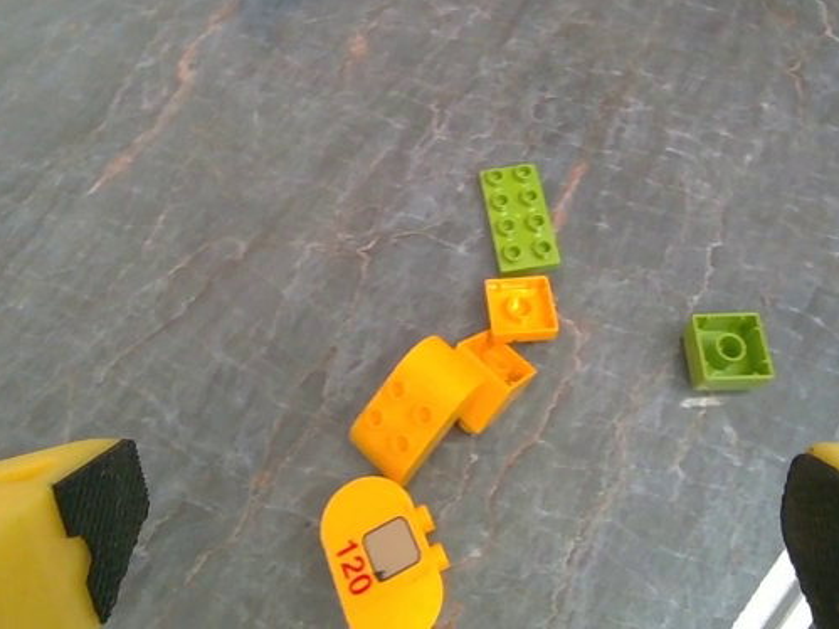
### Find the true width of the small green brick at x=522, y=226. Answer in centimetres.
Around 3.2 centimetres.

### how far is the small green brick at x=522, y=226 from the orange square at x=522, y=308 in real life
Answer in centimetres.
Around 4.7 centimetres.

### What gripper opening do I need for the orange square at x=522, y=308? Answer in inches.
Around 1.3 inches.

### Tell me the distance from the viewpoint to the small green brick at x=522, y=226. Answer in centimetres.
Around 35.4 centimetres.

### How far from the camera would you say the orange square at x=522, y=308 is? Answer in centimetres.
Around 33.0 centimetres.

